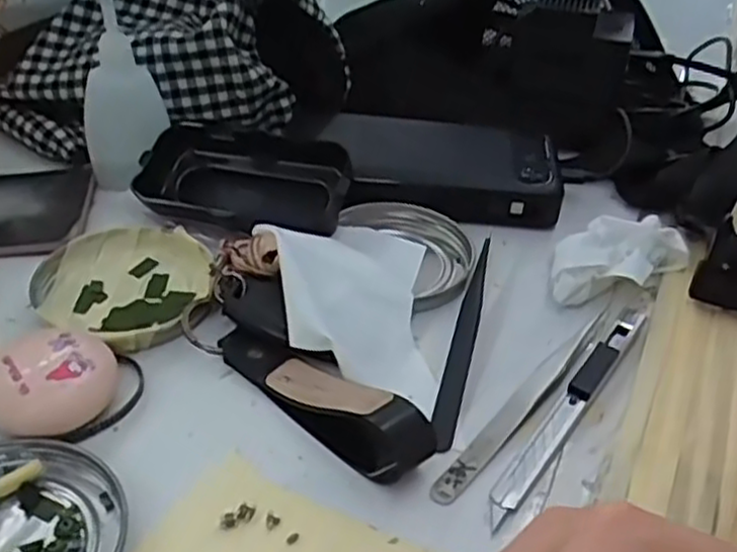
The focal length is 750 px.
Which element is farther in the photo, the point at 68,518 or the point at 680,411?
the point at 680,411

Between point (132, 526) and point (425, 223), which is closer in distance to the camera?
point (132, 526)

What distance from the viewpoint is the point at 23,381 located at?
27.6cm

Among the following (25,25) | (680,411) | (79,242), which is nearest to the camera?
(680,411)

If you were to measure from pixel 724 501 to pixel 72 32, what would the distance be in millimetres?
412

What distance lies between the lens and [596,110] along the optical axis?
471 mm

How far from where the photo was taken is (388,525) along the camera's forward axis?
0.263 meters

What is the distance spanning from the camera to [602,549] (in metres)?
0.150

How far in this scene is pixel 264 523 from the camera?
26.0 centimetres

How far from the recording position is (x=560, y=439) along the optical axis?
0.292 m

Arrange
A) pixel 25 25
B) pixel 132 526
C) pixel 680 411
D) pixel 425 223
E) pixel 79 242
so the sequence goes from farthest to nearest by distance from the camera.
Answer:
1. pixel 25 25
2. pixel 425 223
3. pixel 79 242
4. pixel 680 411
5. pixel 132 526

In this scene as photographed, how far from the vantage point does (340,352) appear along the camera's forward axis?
0.303m

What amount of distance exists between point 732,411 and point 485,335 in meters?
0.106

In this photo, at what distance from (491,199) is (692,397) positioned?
147 millimetres

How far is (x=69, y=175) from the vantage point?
1.353 ft

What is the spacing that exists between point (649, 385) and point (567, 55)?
24.5cm

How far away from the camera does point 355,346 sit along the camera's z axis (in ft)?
1.016

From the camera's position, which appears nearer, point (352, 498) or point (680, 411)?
point (352, 498)

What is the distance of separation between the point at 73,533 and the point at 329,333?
0.115 meters

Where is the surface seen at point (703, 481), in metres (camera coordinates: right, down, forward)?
(0.123, 0.076, 0.275)

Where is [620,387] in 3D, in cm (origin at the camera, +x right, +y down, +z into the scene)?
(10.5, 4.7, 31.3)

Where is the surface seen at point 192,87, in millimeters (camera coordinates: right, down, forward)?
(-96, -103, 414)

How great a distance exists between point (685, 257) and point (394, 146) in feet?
0.542
